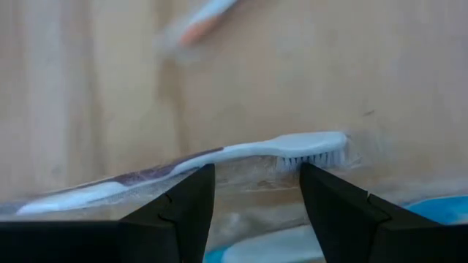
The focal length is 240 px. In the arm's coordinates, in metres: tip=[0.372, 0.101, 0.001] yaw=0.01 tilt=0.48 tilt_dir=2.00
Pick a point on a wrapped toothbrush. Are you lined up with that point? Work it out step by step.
Wrapped toothbrush: at (241, 152)
Where the gripper would land: (257, 172)
Offset right in the picture ≈ -0.006 m
Offset up in the picture ≈ 0.009 m
Picture right, in the arm's axes = (cos(yaw), sin(yaw)) = (cos(0.01), sin(0.01)) = (1.000, 0.010)
Picture up, in the arm's axes = (-sin(yaw), cos(yaw)) = (-0.010, 1.000)
Move = offset right × picture right + offset up × picture up = -0.006 × (1.000, 0.010) + 0.009 × (-0.010, 1.000) = (-0.006, 0.009) m
New position = tip + move = (0.372, 0.101) + (-0.006, 0.009) = (0.366, 0.110) m
Distance to move = √((-0.006)² + 0.009²) = 0.011 m
Lined up (within 0.02 m)? 0.011 < 0.02, so yes
